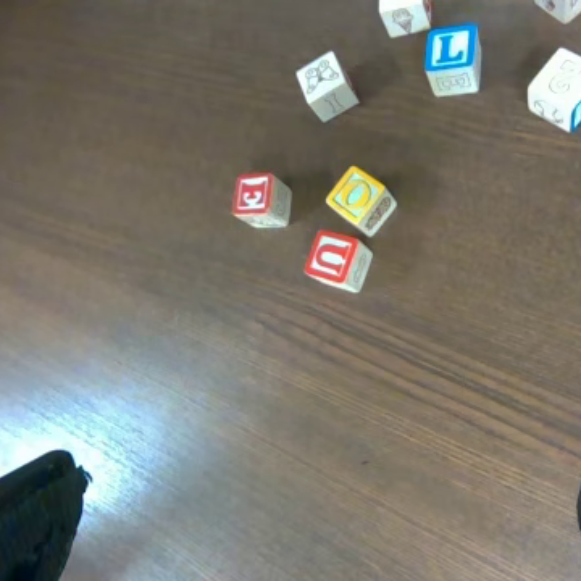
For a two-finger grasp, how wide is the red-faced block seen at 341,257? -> 3.8 cm
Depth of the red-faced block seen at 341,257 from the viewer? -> 33.3 cm
